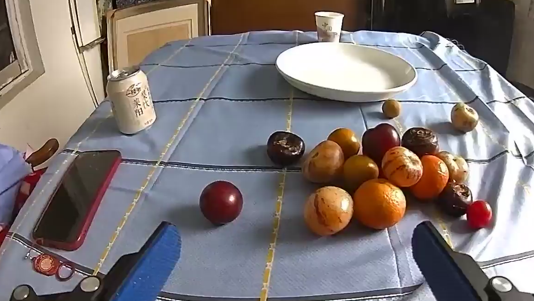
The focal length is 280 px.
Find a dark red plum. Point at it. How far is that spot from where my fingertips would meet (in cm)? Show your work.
Where the fingertips would meet: at (294, 220), depth: about 13.1 cm
Dark red plum: at (220, 202), depth: about 24.0 cm
Forward = object depth - fingertip depth = 24.0 - 13.1 = 10.9 cm
Right of the fingertips: about -6.5 cm
Down from the fingertips: about 1.4 cm
Distance = sqrt(forward^2 + right^2 + down^2) = sqrt(10.9^2 + (-6.5)^2 + 1.4^2) = 12.8 cm
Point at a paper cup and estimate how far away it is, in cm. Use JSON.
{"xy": [328, 27], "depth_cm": 65.7}
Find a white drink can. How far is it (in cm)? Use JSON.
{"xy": [132, 101], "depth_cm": 35.0}
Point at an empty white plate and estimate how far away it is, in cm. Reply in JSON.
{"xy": [347, 71], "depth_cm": 53.9}
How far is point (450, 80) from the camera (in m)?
0.53
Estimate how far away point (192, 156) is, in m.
0.34
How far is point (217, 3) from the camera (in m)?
1.35
